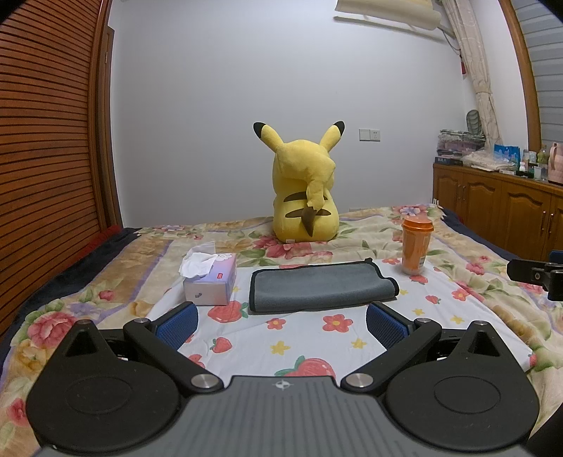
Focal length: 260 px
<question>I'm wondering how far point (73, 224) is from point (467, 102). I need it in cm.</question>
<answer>275</answer>
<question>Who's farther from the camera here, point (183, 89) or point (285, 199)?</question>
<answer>point (183, 89)</answer>
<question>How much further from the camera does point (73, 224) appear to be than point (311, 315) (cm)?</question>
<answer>19</answer>
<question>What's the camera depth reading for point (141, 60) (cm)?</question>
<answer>142</answer>
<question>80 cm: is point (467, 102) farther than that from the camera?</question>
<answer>Yes</answer>
